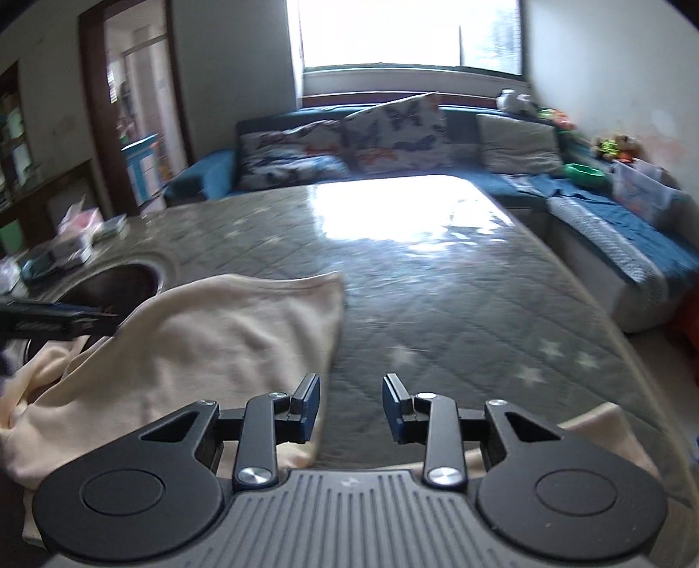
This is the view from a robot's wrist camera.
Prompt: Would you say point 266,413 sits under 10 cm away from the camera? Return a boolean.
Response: True

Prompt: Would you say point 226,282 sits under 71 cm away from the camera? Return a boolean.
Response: True

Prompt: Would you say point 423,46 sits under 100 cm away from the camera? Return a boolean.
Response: False

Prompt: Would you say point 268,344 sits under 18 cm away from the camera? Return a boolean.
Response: False

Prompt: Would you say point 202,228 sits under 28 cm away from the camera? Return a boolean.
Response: False

